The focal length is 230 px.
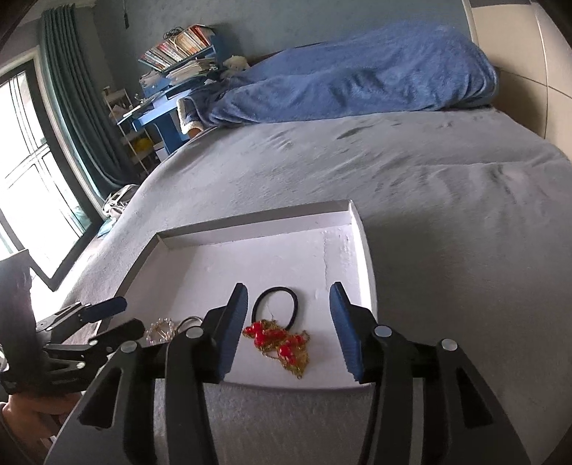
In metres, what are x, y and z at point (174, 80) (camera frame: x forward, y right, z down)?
(0.989, -0.650, -0.889)

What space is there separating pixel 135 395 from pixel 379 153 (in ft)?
1.53

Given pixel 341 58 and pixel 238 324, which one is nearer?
pixel 238 324

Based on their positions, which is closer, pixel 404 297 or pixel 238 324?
pixel 238 324

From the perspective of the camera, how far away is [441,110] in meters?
0.57

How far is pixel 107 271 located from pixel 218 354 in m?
0.42

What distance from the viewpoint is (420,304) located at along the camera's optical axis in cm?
16.5

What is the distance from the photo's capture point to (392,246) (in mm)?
225

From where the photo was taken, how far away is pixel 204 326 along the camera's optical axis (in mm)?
84

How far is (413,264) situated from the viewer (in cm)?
19.9

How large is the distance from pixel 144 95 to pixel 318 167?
2.00m

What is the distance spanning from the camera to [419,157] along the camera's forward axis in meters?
0.35

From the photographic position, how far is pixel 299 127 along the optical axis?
0.69 m

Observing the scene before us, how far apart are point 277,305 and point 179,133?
2043 millimetres

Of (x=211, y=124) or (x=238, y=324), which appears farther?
(x=211, y=124)

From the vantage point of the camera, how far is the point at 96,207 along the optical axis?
1.53 meters

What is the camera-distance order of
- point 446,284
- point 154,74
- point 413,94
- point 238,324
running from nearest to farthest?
point 238,324
point 446,284
point 413,94
point 154,74

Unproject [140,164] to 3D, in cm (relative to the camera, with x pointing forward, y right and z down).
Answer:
(177.8, -139.1, -65.0)

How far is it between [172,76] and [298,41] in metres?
0.88

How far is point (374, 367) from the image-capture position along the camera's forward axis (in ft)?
0.20

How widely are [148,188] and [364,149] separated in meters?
0.60

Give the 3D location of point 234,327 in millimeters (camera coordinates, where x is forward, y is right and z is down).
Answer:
(91, -23, 41)

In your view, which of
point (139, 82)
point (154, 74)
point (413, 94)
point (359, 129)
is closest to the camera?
point (359, 129)
